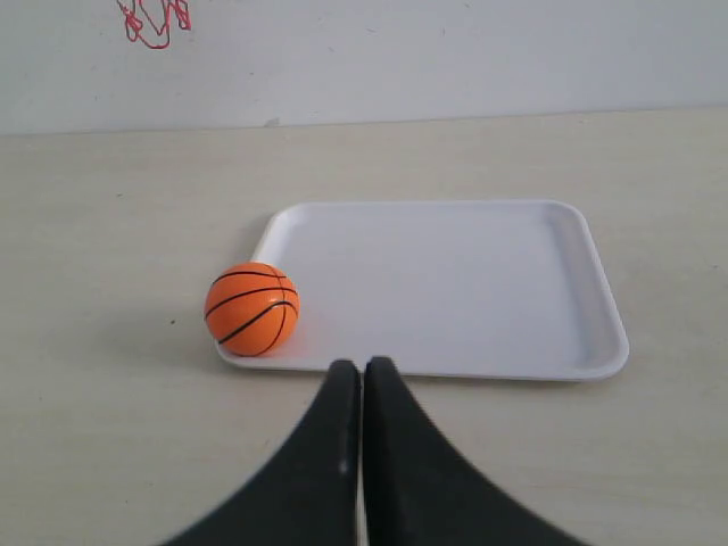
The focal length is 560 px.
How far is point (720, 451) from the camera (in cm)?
28.3
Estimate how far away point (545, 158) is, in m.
0.545
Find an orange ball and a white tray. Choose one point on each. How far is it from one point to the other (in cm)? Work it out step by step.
Orange ball: at (251, 308), depth ≈ 33.8 cm
White tray: at (569, 286), depth ≈ 39.2 cm
Difference across the image ≈ 21.1 cm
Depth difference = 39.2 − 33.8 = 5.4 cm
Total distance = √(difference across the image² + depth difference²) = √(21.1² + 5.4²) = 21.8 cm
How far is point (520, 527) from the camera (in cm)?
6.2
